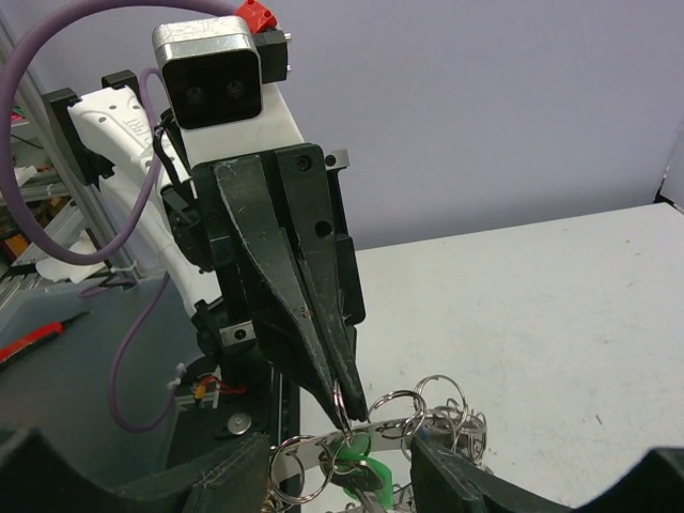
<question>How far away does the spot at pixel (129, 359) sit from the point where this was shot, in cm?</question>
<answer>63.0</answer>
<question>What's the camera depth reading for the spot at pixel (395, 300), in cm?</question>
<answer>66.0</answer>
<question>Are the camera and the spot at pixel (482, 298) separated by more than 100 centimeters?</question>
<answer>no</answer>
